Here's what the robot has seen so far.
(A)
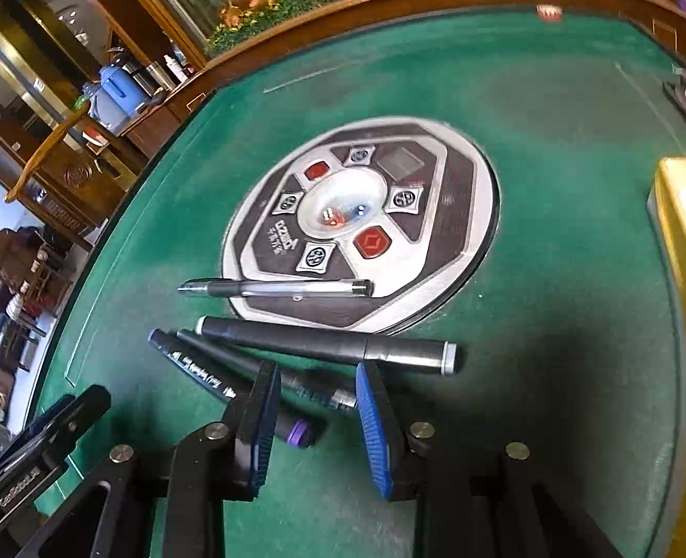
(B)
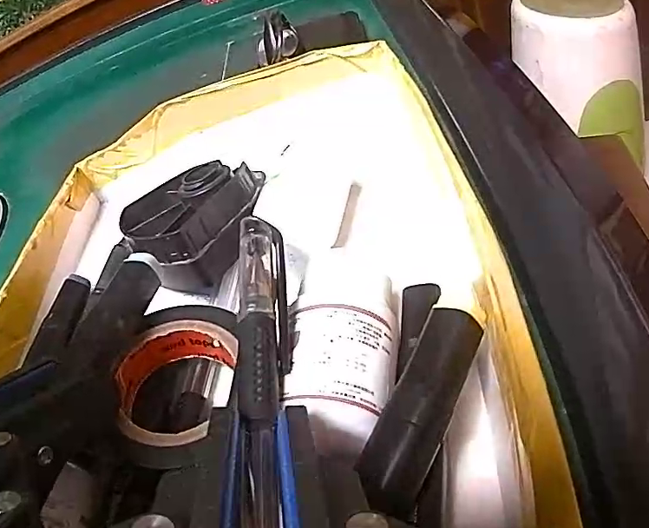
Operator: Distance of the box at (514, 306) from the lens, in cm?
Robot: 11.7 centimetres.
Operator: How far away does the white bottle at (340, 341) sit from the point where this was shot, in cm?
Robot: 14.1 centimetres.
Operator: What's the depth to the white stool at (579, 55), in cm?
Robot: 89.8 centimetres.
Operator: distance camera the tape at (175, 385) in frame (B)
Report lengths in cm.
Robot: 16.9 centimetres.
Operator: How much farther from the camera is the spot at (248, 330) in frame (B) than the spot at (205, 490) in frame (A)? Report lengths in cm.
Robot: 8.8 centimetres.
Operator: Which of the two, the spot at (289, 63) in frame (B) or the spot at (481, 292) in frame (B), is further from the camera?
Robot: The spot at (289, 63) in frame (B).
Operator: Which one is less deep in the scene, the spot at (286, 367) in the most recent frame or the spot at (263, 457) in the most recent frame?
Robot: The spot at (263, 457) in the most recent frame.
